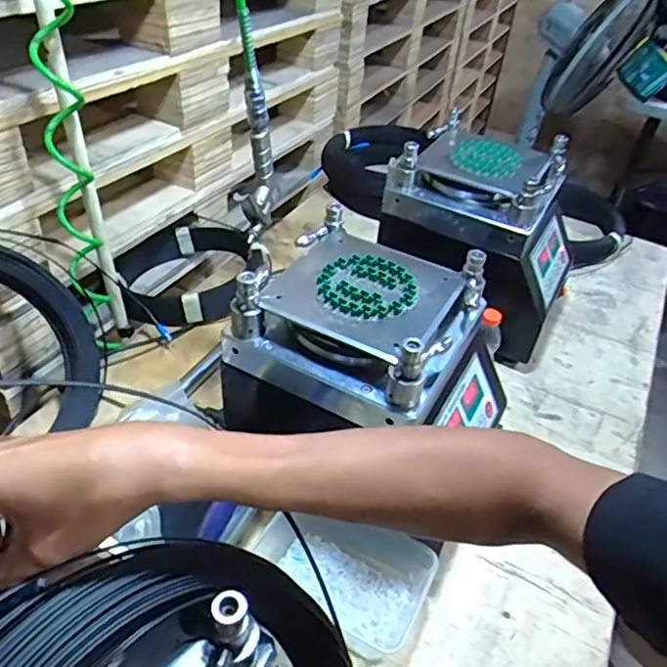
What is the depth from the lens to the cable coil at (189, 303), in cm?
102.5
